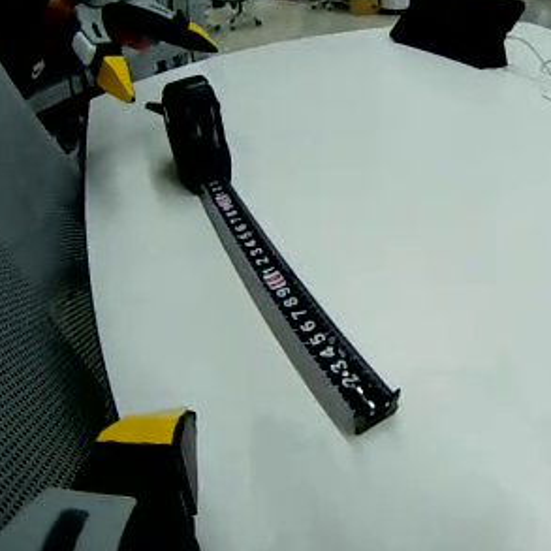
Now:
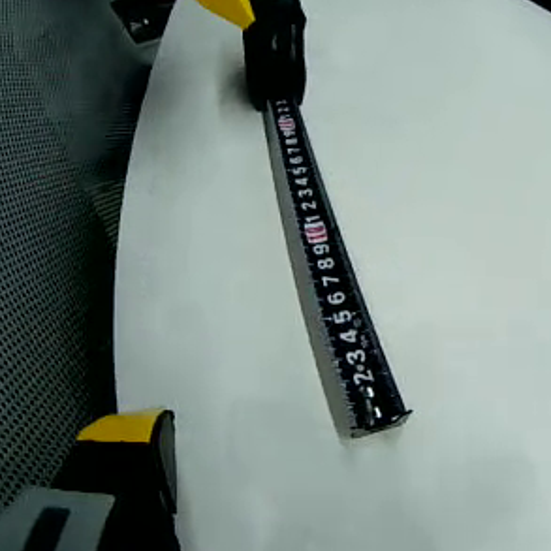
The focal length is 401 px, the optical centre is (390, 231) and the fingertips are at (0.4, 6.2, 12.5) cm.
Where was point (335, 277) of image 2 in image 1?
[302, 310]
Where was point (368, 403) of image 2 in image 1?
[362, 399]
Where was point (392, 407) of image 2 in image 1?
[381, 395]
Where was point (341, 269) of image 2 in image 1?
[305, 303]
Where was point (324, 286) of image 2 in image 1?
[295, 319]
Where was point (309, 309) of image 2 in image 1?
[287, 340]
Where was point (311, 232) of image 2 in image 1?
[270, 281]
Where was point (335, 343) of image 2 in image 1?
[318, 359]
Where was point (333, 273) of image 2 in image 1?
[300, 308]
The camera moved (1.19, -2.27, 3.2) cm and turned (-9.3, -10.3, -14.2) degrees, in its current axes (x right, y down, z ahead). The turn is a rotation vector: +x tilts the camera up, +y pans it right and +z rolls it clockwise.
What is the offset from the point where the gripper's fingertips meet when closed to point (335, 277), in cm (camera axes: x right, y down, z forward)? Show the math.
In image 1: (302, 310)
Lens distortion: small
Corrected for the turn = (302, 310) rotated by (9.3, 10.3, 14.2) degrees = (368, 229)
Disparity in y = 229 − 277 = -48 px
Pixels from centre = 229 − 231 = -2 px
Depth = (focal length × move down − pixels from centre × move ahead) / disparity = (401 × (-2.27) − (-2) × 3.2) / (-48) = (-910.27 − (-6.4)) / (-48) = -903.87 / (-48) = 18.8 cm
Right of the camera = (x − centre x) × depth / focal length = (335 − 390) × 18.8 / 401 = -2.6 cm
Down from the camera = (y − centre y) × depth / focal length = (277 − 231) × 18.8 / 401 = 2.2 cm
From the fingertips = (right, down, depth) − fingertips = (-2.6, 2.2, 18.8) − (0.4, 6.2, 12.5) = (-3.0, -4.0, 6.3) cm
Would closing now pinch that exact spot? no
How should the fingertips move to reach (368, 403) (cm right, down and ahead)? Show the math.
In image 1: (362, 399)
Lens distortion: significant, but it mostly cancels in the depth
Corrected for the turn = (362, 399) rotated by (9.3, 10.3, 14.2) degrees = (403, 324)
Disparity in y = 324 − 403 = -79 px
Pixels from centre = 324 − 231 = 93 px
Depth = (focal length × move down − pixels from centre × move ahead) / disparity = (401 × (-2.27) − 93 × 3.2) / (-79) = (-910.27 − 297.6) / (-79) = -1207.87 / (-79) = 15.3 cm
Right of the camera ≈ -0.9 cm
Down from the camera ≈ 7.0 cm
From the fingertips = (right, down, depth) − fingertips = (-0.9, 7.0, 15.3) − (0.4, 6.2, 12.5) = (-1.3, 0.8, 2.8) cm
Would closing now pinch that exact spot? no
